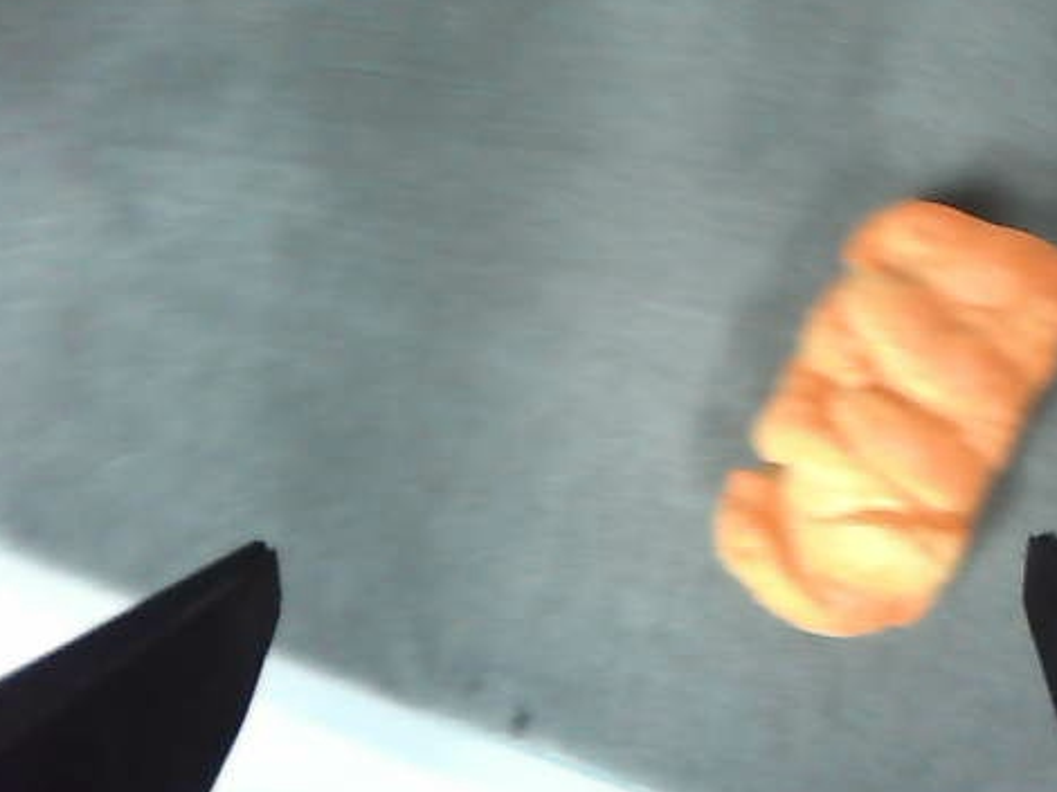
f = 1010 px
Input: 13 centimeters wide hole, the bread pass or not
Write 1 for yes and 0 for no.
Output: 1
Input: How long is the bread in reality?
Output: 10.5 centimeters
